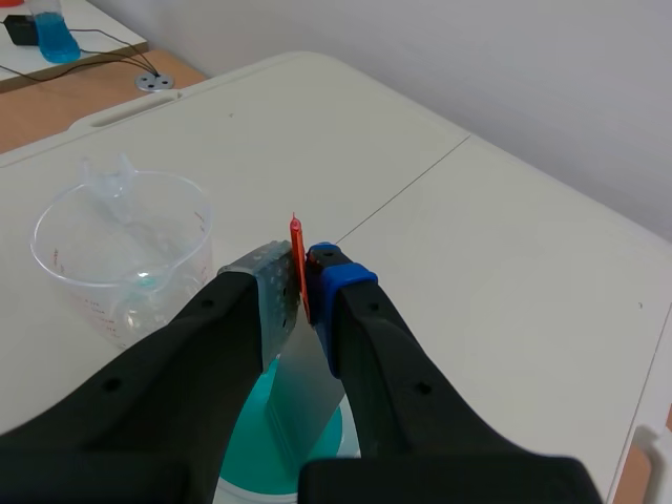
(1) how much further is pixel (363, 219) than pixel (524, 335) from the cam
Report lengths in cm. Number only.
Solution: 5.5
(2) What distance separates the blue-green solution at (256, 432) from the camera? Report lengths in cm. Number only.
Solution: 21.7
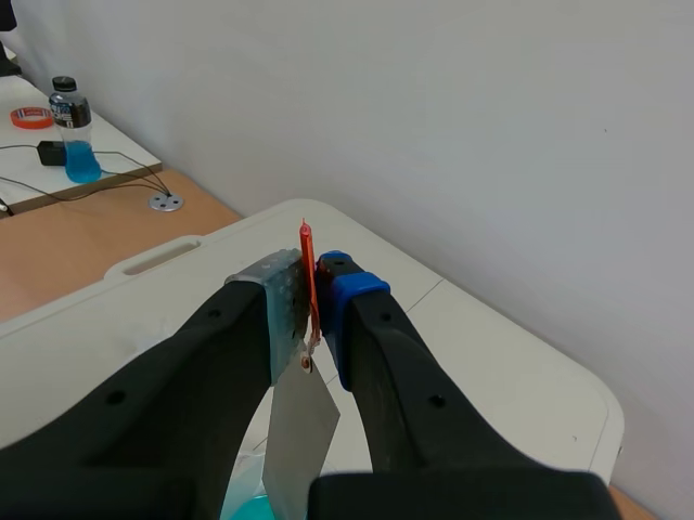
(3) how much further is pixel (578, 192) than pixel (365, 288) from the cam
Report lengths in cm. Number only.
Solution: 43.2
(4) What distance separates pixel (532, 38) from the camera? Report lengths in cm. Number only.
Solution: 48.9
